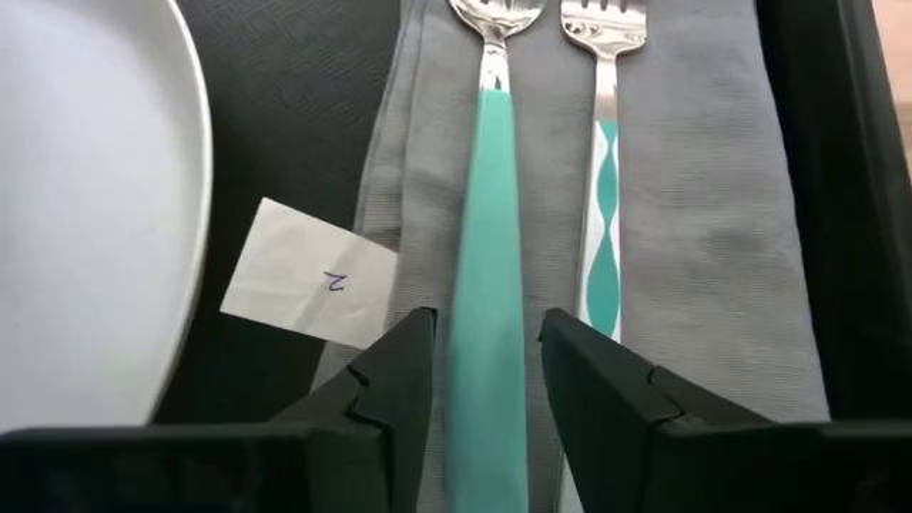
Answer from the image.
<question>From the camera's perspective, should a hand pushing the white paper tag located at (307, 272) sideways toward the gripper start on its right or left side?</question>
<answer>left</answer>
<question>Reading the camera's view from left to right, is the gripper reached after the white paper tag located at (307, 272)?</question>
<answer>yes</answer>
<question>Turning the picture 90 degrees clockwise into portrait, which half would hold the teal-and-white handle, the bottom or top?</question>
<answer>bottom</answer>
<question>Would pulling the teal-and-white handle to the right bring it closer to the centre of the photo?</question>
<answer>no</answer>
<question>Which thirds line would the grey napkin located at (713, 214) have to cross the centre of the frame to reach: left or right?</question>
<answer>left</answer>
